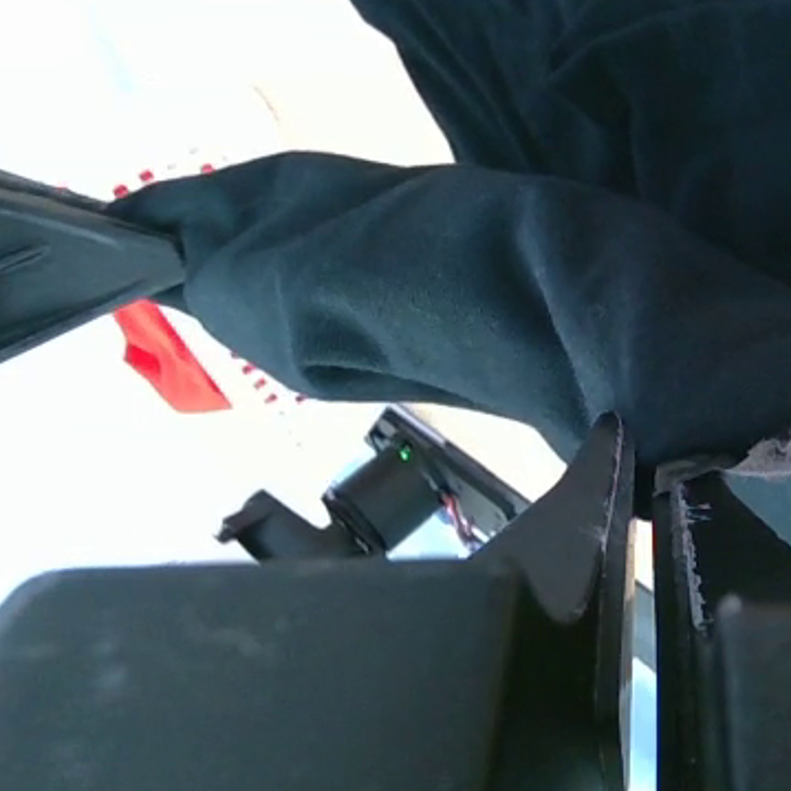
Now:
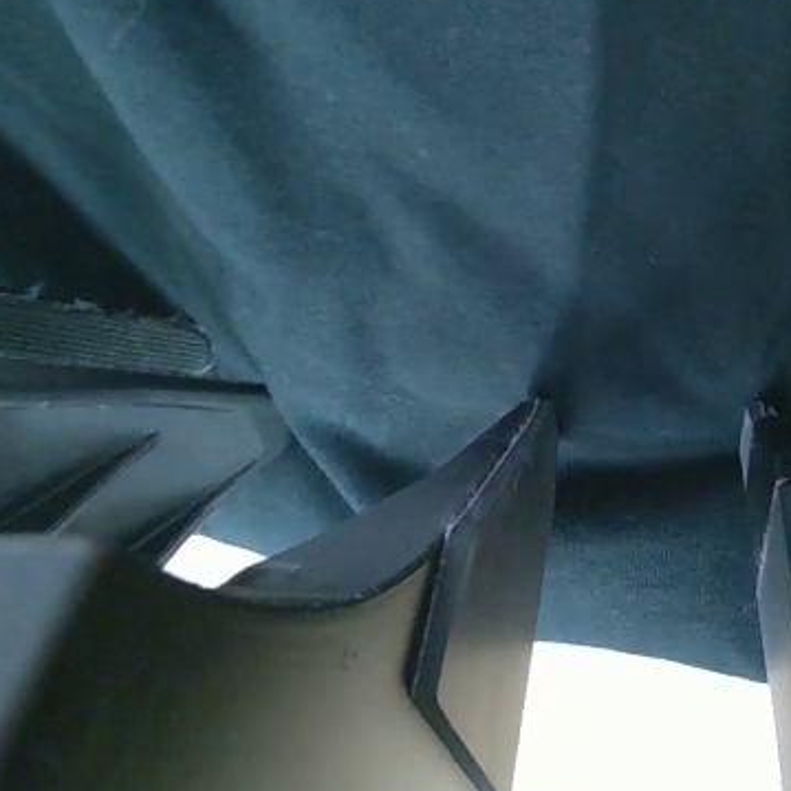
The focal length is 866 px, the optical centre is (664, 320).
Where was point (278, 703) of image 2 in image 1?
on the gripper
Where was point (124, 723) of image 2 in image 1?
on the gripper
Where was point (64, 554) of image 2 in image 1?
on the gripper
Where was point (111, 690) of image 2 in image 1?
on the gripper
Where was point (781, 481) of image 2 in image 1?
on the gripper
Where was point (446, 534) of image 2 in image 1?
on the gripper
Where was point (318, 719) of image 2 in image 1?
on the gripper
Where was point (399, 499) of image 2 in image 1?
on the gripper
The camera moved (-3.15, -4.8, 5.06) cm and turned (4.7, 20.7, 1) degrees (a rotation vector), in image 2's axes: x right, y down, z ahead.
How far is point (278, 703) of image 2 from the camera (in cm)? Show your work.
In image 1: it moves with the camera, so can't triangulate
Depth by eye ~ 5.2 cm
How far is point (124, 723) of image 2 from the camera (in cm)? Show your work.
In image 1: it moves with the camera, so can't triangulate
Depth by eye ~ 3.8 cm
